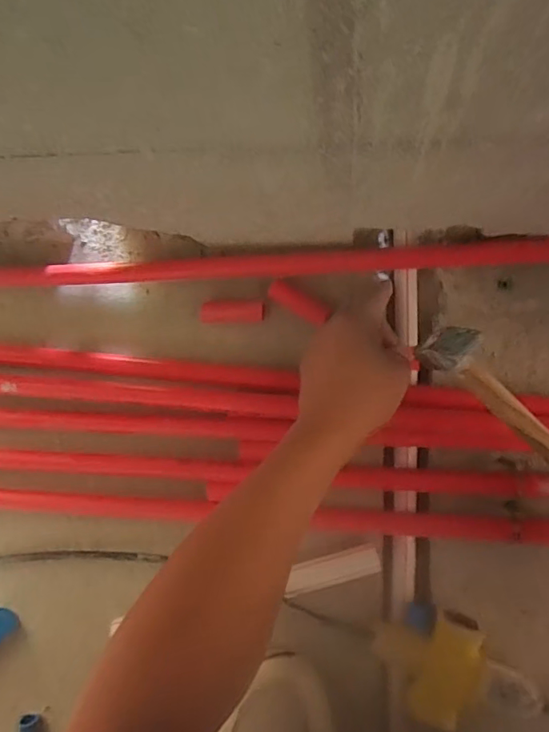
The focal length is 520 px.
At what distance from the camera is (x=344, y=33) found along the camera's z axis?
20.1 cm

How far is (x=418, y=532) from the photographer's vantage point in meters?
0.48

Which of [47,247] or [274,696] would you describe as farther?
[47,247]

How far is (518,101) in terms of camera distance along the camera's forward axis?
0.801 ft

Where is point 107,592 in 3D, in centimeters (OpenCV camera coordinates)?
(-16.2, 21.9, 50.3)

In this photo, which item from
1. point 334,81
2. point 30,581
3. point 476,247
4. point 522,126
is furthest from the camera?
point 30,581

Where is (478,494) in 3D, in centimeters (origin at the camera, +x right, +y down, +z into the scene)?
(18.4, 11.6, 46.9)

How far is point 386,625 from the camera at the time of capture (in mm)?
466

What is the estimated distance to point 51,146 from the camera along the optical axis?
12.21 inches

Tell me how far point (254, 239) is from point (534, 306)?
257 millimetres

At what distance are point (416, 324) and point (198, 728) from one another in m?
0.35

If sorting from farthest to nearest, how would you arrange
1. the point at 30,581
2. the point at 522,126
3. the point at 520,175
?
the point at 30,581
the point at 520,175
the point at 522,126

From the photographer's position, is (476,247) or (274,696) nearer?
(274,696)

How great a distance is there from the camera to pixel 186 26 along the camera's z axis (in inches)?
8.00

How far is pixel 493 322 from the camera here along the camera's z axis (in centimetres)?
46.6

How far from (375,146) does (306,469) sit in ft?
0.70

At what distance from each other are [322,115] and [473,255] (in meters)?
0.26

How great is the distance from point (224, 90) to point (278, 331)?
27.4 centimetres

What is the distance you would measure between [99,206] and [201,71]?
206mm

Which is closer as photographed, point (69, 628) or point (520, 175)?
point (520, 175)

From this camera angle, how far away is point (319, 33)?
20.2 centimetres

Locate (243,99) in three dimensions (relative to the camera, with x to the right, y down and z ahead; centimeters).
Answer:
(-1.5, -13.0, 25.3)

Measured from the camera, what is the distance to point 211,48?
216mm
